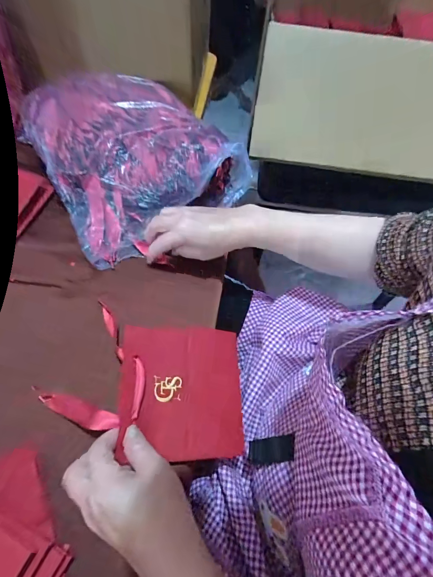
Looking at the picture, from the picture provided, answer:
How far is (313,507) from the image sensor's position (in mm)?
234

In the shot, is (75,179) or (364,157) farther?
(364,157)

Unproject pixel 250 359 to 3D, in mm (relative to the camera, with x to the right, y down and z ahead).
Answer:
(49, 101, 422)

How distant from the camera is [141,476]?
237mm

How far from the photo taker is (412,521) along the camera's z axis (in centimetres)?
15.3

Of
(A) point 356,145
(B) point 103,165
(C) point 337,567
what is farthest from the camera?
(A) point 356,145

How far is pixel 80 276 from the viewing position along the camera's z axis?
15.95 inches

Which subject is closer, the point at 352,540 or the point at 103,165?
the point at 352,540

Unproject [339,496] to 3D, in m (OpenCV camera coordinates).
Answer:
(0.089, 0.151, 0.216)

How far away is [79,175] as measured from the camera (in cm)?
41.8

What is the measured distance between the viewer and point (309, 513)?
23.6 centimetres

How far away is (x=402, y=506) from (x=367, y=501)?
0.087 ft

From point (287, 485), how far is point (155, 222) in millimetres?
339

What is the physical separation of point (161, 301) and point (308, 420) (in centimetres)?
24.8

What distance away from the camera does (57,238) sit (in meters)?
0.430

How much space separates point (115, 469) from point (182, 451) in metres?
0.081

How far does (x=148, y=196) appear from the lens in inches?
16.09

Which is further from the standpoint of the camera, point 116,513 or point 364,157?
point 364,157

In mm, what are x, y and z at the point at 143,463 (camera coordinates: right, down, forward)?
(-62, 147, 250)

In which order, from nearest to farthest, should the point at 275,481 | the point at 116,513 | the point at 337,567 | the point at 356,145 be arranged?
the point at 337,567, the point at 116,513, the point at 275,481, the point at 356,145

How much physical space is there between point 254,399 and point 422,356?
22.0 centimetres

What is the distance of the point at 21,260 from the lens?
413 mm

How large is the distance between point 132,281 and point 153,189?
0.132m
